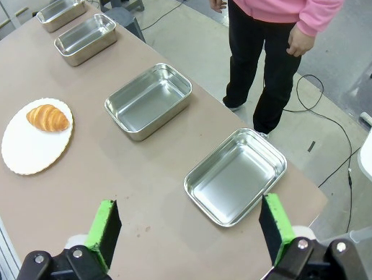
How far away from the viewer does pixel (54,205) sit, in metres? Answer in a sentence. In this image, the depth of pixel (54,205) is roughly 0.514 m.
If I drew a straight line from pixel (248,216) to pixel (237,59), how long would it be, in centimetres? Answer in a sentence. Between pixel (248,216) and pixel (237,59), the distance is 95.8 cm.
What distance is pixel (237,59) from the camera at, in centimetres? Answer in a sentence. From the lens, pixel (237,59) is about 125.7 cm away.
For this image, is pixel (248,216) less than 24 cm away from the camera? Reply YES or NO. NO
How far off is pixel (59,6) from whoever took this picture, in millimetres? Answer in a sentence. The estimated depth of pixel (59,6) from the camera is 843 mm.
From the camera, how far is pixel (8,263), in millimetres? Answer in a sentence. The estimated depth of pixel (8,263) from the camera is 576 mm.
